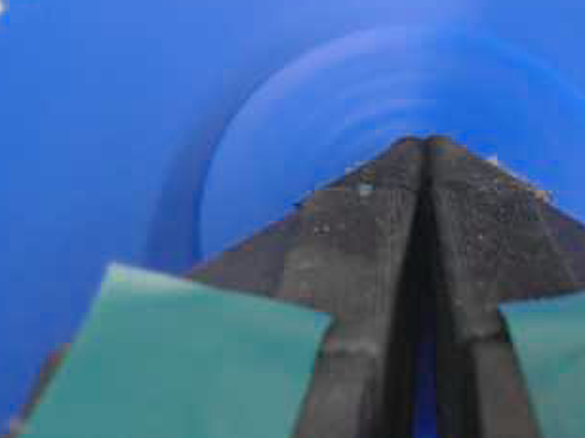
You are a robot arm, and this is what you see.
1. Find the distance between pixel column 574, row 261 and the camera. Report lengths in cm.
10.5 cm
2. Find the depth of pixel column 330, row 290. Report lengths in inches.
4.0 in
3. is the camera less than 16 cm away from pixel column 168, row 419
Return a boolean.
True
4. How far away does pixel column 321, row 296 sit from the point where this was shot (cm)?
10.0 cm
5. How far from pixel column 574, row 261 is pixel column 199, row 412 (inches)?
1.7 in
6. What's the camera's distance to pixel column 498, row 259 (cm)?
10.7 cm
